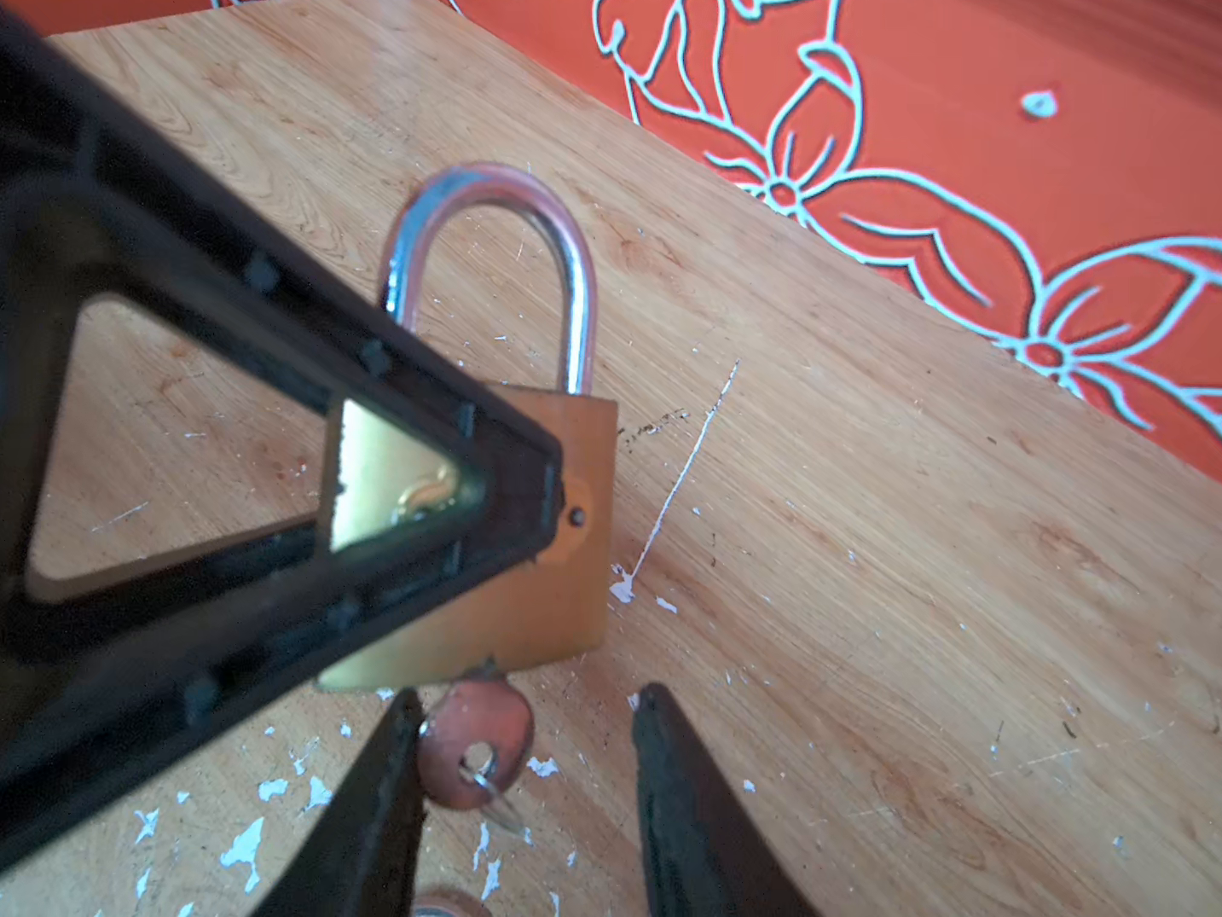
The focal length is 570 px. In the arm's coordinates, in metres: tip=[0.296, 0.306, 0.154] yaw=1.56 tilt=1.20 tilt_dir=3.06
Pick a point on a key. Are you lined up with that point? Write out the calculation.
Key: pixel (474, 745)
Where the gripper would land, going straight down: (526, 714)
Offset right in the picture ≈ -0.009 m
Offset up in the picture ≈ -0.005 m
Picture right, in the arm's axes = (cos(yaw), sin(yaw)) = (cos(1.56), sin(1.56)) = (0.011, 1.000)
Picture up, in the arm's axes = (-sin(yaw), cos(yaw)) = (-1.000, 0.011)
Move = offset right × picture right + offset up × picture up = -0.009 × (0.011, 1.000) + (-0.005) × (-1.000, 0.011) = (0.005, -0.009) m
New position = tip + move = (0.296, 0.306) + (0.005, -0.009) = (0.301, 0.297) m
Distance to move = √(0.005² + (-0.009)²) = 0.010 m
Lined up (within 0.02 m)? 0.010 < 0.02, so yes
